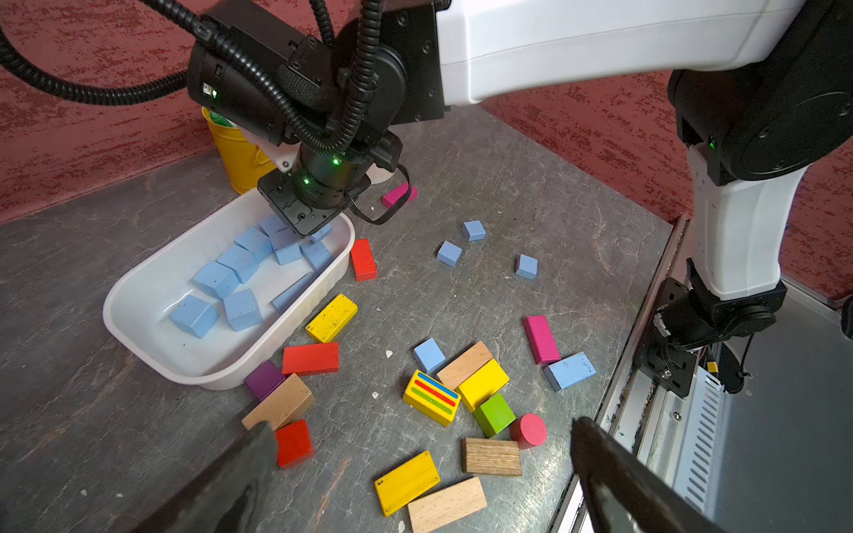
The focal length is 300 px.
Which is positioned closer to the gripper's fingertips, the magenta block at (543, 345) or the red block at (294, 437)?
The red block.
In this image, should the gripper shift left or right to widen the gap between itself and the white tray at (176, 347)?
Right.
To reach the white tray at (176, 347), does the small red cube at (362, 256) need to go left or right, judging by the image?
Left.
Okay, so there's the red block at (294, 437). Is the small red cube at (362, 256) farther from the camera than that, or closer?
Farther.
